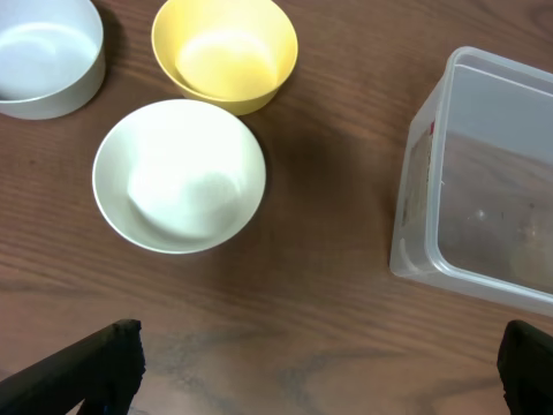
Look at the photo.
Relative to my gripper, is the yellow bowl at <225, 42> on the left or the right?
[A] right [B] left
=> [B]
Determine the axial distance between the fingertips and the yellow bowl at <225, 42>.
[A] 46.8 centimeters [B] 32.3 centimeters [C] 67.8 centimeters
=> [B]
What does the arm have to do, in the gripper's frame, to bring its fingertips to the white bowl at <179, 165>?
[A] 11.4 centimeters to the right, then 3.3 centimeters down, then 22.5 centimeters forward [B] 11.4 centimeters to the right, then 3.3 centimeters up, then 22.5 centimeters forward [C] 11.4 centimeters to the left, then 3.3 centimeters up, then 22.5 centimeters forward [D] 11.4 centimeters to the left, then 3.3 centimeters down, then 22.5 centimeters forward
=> [D]
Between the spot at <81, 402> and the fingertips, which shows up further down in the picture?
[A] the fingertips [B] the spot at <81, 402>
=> [B]
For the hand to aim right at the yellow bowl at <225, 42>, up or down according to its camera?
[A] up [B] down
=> [A]
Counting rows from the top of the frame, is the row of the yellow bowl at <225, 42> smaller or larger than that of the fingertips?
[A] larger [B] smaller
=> [B]
